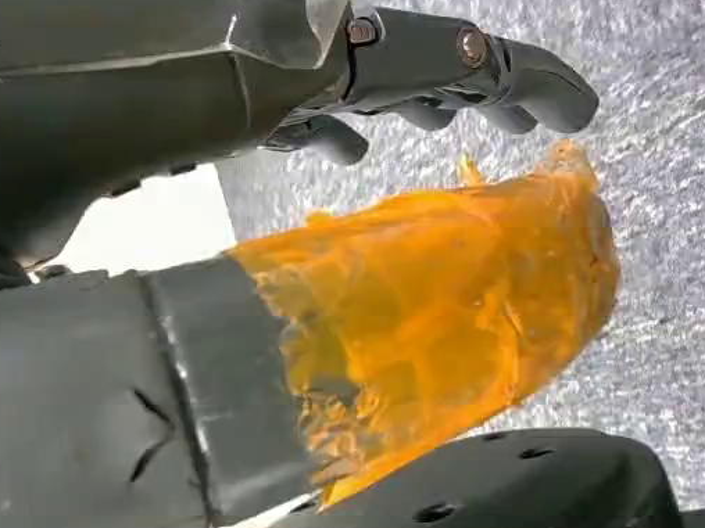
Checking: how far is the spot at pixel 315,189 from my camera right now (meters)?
Approx. 0.979 m.

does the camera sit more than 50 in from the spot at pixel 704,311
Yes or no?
No.

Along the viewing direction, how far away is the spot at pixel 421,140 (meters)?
Approx. 0.775 m.

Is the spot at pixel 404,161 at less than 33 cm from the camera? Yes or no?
No.

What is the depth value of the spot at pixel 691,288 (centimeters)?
Approx. 51.4 cm.

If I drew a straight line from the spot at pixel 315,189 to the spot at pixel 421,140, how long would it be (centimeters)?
Approx. 25.3 cm.

